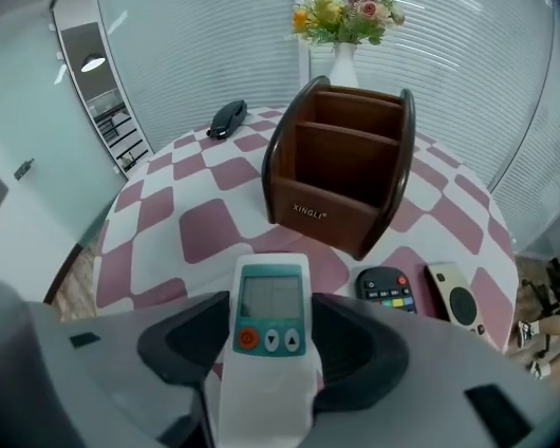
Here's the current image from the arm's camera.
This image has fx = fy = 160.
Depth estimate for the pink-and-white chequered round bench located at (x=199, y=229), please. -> 6.8 in
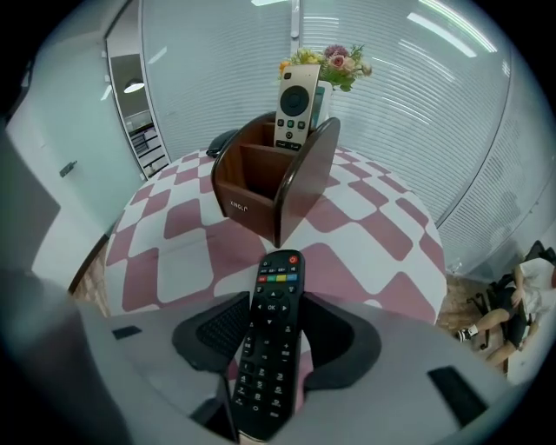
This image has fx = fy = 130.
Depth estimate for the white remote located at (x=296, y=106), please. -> 4.3 in
